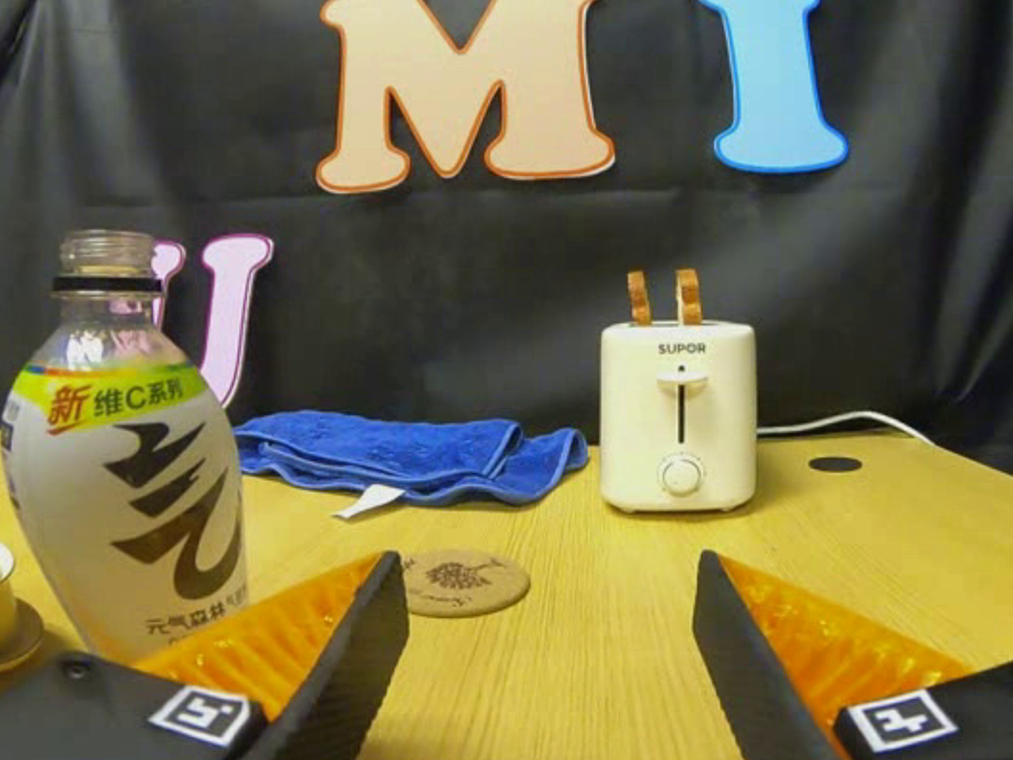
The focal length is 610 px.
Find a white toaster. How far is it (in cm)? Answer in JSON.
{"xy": [680, 385], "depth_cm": 45.4}
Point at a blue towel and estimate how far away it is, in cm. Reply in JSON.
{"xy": [450, 462], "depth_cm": 58.6}
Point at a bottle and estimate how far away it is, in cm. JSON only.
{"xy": [117, 433], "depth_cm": 11.9}
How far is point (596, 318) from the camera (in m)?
0.723
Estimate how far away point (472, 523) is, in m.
0.471
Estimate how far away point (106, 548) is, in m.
0.108
